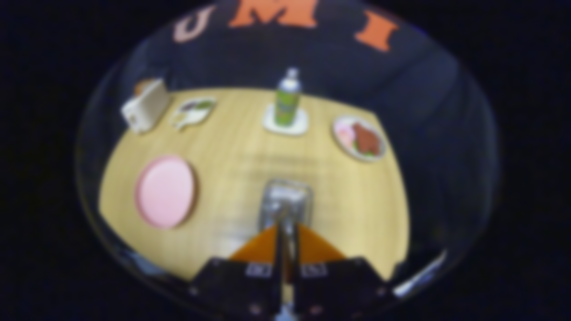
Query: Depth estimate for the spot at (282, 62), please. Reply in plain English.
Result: I'd estimate 46.8 centimeters.
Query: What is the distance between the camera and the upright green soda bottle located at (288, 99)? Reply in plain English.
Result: 32.4 centimeters from the camera.
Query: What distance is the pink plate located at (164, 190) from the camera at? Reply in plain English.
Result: It's roughly 26.1 centimeters from the lens.
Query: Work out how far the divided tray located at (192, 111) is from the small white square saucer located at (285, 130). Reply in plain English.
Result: About 35.5 centimeters.
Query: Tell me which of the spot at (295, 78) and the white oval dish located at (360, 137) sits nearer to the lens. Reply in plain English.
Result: The spot at (295, 78), it seems.
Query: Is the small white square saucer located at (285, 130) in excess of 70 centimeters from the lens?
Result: no
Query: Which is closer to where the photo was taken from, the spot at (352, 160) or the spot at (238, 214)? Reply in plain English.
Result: The spot at (238, 214) is closer.
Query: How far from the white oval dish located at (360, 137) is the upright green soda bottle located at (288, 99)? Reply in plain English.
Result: About 25.0 centimeters apart.
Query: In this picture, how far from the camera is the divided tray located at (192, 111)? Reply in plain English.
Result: About 41.2 centimeters from the camera.
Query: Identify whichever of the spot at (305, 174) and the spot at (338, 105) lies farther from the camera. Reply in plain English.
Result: The spot at (338, 105) sits farther back.
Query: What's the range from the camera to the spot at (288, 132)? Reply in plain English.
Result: Maybe 41.5 centimeters.
